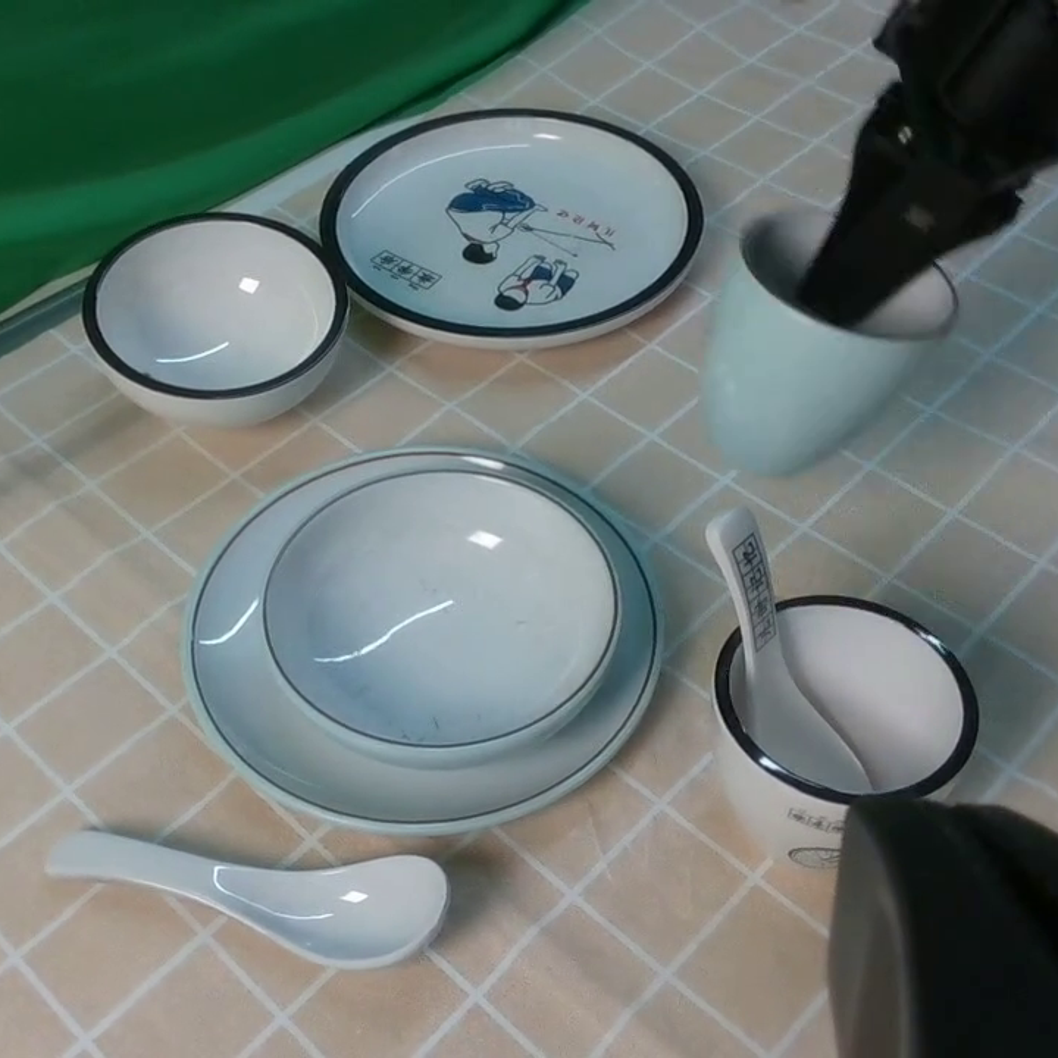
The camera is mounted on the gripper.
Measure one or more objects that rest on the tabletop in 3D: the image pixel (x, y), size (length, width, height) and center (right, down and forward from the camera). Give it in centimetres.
light blue plate: [281, 751], [17.2, 15.3, 1.7], [-4.6, 4.8, 49.8] cm

